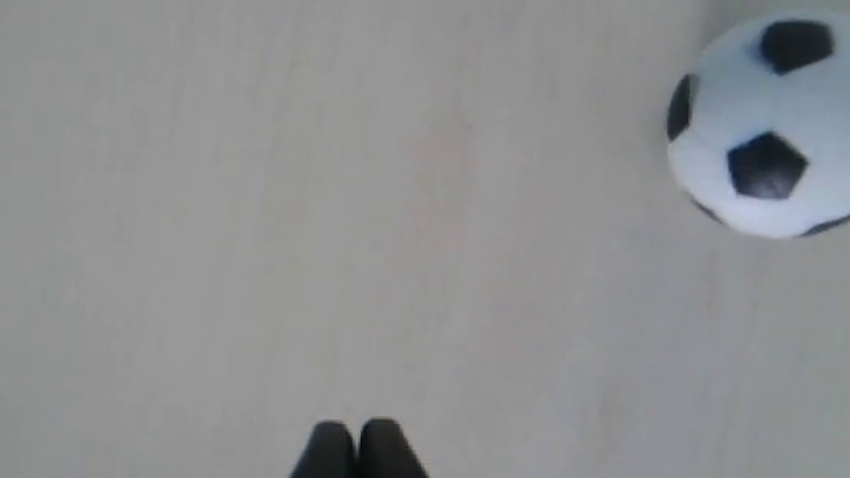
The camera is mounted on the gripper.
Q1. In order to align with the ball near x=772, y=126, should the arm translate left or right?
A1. Right

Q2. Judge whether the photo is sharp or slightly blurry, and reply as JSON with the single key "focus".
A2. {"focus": "slightly blurry"}

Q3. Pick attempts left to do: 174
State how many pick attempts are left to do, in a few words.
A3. 174 pick attempts

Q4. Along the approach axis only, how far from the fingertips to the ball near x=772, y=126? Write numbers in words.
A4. One centimetre

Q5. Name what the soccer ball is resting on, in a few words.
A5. a plain, pale greyish surface

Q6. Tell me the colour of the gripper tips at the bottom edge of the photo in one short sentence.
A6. The gripper tips are black.

